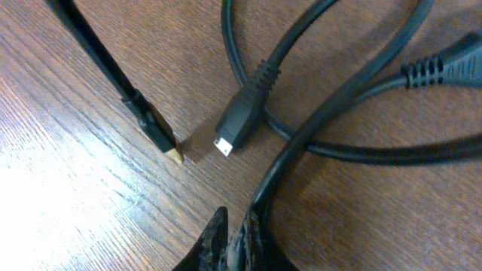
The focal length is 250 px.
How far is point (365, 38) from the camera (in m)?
0.112
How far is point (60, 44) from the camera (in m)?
0.161
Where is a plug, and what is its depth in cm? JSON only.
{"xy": [242, 117], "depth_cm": 10.6}
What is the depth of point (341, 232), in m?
0.100
